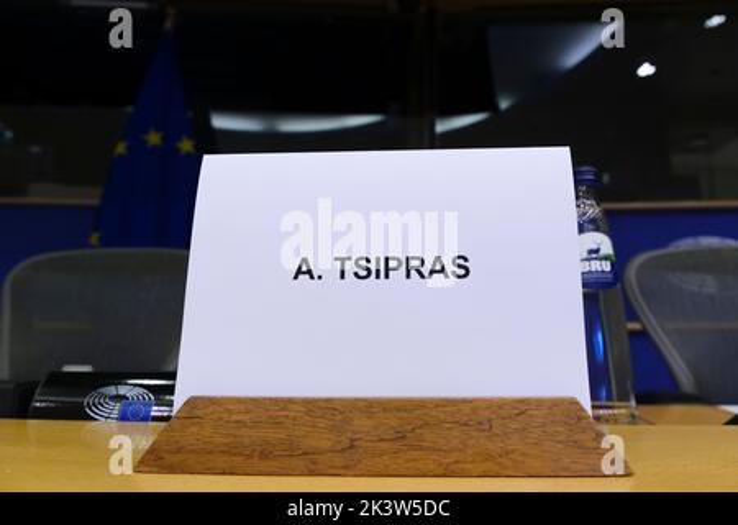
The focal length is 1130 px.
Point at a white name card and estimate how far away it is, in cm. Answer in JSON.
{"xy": [386, 276], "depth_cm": 64.4}
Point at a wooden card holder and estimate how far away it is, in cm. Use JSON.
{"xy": [373, 437], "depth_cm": 60.0}
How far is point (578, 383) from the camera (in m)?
0.63
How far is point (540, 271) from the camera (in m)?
0.64
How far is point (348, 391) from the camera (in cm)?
62.9
